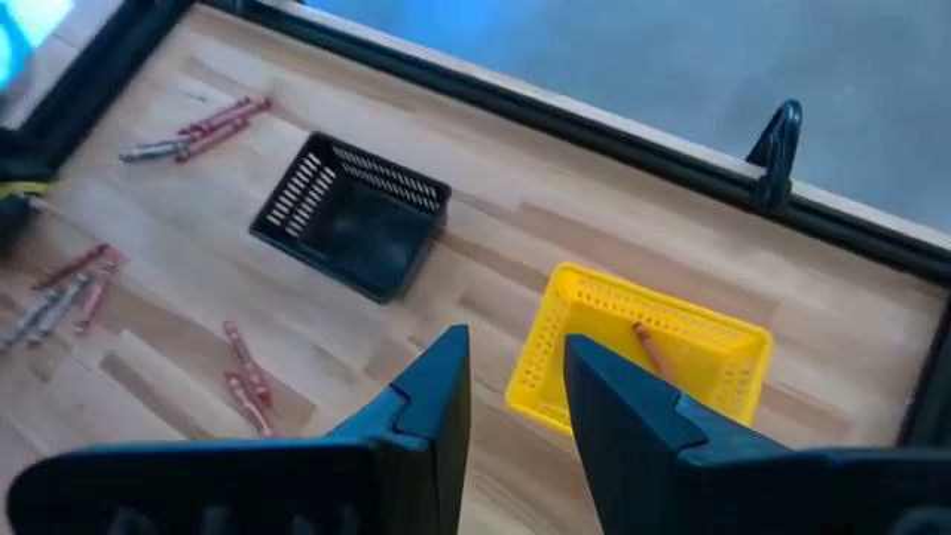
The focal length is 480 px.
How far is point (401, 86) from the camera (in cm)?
50.8
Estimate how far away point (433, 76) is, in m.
0.490
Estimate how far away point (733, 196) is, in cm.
39.6
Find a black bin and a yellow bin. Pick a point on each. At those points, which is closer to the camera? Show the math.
Black bin: at (351, 214), depth ~ 46.8 cm
Yellow bin: at (715, 348), depth ~ 36.6 cm
Compare the depths: 36.6 < 46.8
Closer: yellow bin
